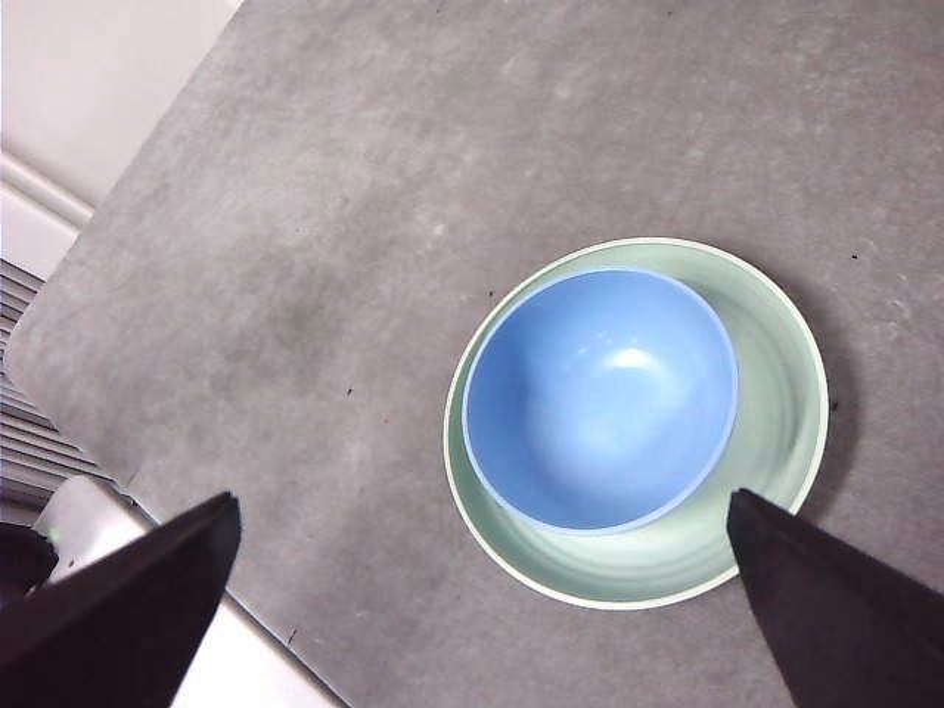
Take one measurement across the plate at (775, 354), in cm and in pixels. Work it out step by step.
Real size ≈ 19.7 cm
Edge pixels: (498, 563), (769, 280)
Size in pixels = sqrt((769 - 498)^2 + (563 - 280)^2) = 392 px
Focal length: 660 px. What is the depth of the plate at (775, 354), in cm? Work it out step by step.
Depth = focal length * real size / size in pixels = 660 * 19.7 / 392 = 33.2 cm
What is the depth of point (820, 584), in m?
0.093
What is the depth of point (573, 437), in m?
0.370
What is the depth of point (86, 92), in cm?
108.8
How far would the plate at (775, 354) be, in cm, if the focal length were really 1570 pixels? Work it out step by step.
Depth = focal length * real size / size in pixels = 1570 * 19.7 / 392 = 78.9 cm
